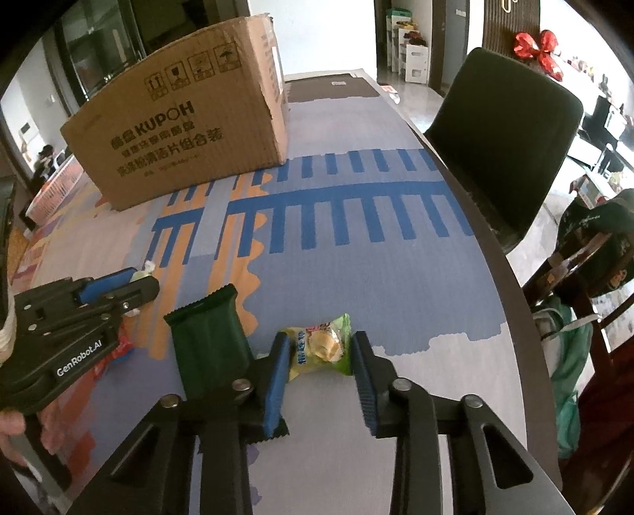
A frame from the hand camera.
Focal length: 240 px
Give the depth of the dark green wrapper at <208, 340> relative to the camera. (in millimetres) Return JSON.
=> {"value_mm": 122}
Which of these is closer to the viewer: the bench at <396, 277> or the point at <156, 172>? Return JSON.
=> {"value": "bench at <396, 277>"}
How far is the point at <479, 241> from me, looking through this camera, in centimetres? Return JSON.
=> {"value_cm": 14.9}
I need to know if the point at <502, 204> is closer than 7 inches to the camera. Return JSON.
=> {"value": false}
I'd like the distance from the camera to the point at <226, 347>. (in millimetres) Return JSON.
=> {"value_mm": 120}
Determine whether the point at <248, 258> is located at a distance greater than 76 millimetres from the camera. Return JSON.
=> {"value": true}
